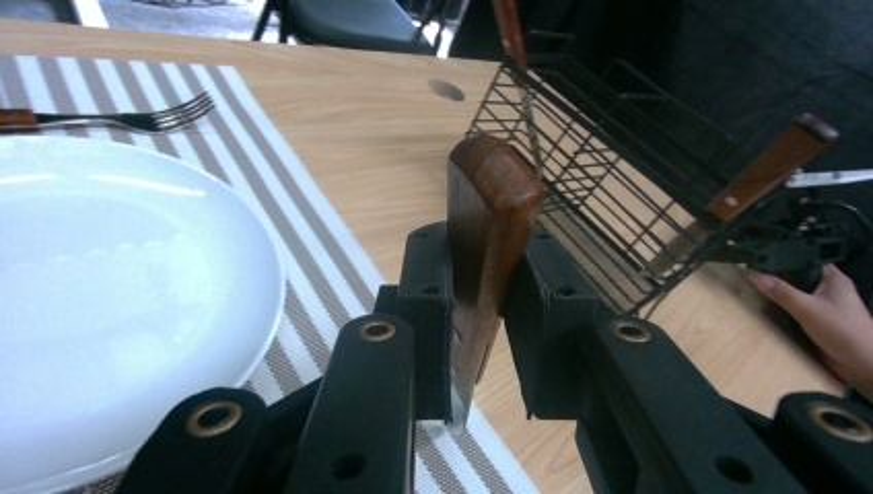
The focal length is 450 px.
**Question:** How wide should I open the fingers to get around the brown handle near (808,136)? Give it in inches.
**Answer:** The true width of the brown handle near (808,136) is 0.7 in.

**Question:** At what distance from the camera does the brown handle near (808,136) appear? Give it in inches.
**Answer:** The brown handle near (808,136) appears at a camera distance of 7.3 in.

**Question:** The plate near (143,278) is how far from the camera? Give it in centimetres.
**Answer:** The camera is separated from the plate near (143,278) by 23.5 cm.

